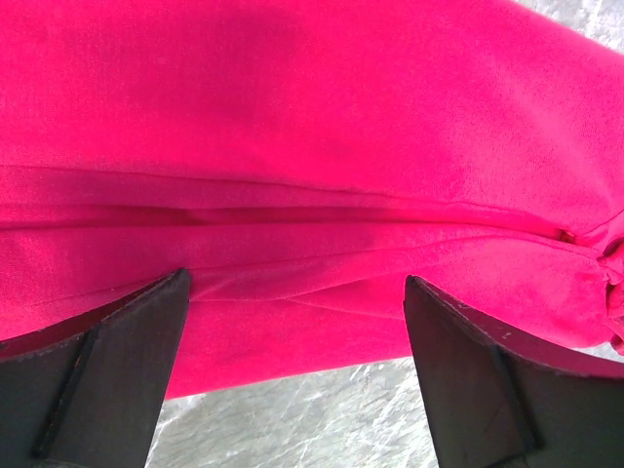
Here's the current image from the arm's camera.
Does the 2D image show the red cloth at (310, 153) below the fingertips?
No.

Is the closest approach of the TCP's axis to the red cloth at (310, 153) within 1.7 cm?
no

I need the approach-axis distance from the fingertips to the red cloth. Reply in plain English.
Counting only the direction the gripper points, the red cloth is ahead of the jaw tips by 4.2 cm.

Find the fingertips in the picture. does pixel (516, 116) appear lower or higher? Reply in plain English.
In the picture, pixel (516, 116) appears higher than the fingertips.

